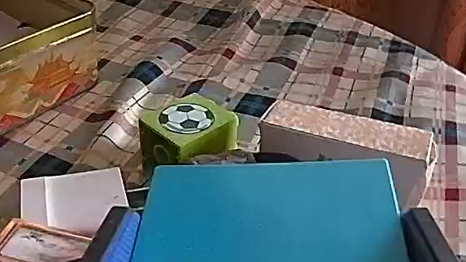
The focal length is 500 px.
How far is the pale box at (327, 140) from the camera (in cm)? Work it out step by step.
Real span: about 7.7 cm
Opposite edges: (261, 119), (428, 173)
Span in the image = sqrt((428 - 261)^2 + (173 - 119)^2) = 176 px
Distance from the camera = focal length * real span / span in the image = 500 * 7.7 / 176 = 21.9 cm
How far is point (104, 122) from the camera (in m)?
0.277
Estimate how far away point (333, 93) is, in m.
0.323
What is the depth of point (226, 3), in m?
0.433
